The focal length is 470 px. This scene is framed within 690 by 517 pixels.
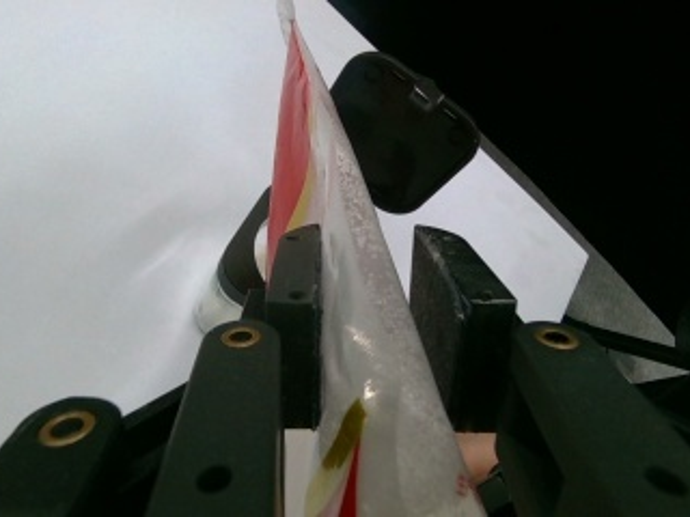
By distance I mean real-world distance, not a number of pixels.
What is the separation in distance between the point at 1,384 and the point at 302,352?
22.3 cm

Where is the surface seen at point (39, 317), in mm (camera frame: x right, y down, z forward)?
(-165, 32, 243)

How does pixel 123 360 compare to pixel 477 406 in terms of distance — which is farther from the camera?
pixel 123 360

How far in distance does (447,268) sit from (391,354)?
2.2cm

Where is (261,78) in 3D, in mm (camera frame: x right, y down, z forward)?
(-68, -147, 380)

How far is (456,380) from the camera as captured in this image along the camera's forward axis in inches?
3.28

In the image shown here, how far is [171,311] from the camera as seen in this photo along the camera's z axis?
276 millimetres

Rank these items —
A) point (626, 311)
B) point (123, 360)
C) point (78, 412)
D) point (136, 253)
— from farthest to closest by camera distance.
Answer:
point (626, 311) > point (136, 253) > point (123, 360) > point (78, 412)

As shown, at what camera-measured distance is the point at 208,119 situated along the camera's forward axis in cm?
34.1

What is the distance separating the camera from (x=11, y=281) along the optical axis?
0.800 ft

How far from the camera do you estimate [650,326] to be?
1.34 meters

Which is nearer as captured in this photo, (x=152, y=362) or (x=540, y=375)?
(x=540, y=375)

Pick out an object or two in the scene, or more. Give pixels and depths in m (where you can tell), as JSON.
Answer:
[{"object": "jar", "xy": [236, 268], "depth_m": 0.220}, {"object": "bag", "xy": [328, 194]}]

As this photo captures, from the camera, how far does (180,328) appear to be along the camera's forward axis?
0.900 ft

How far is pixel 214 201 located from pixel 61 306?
0.12 meters

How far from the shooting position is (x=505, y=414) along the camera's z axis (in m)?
0.08

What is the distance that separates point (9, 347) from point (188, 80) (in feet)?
0.72

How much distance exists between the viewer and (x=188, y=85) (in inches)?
13.60
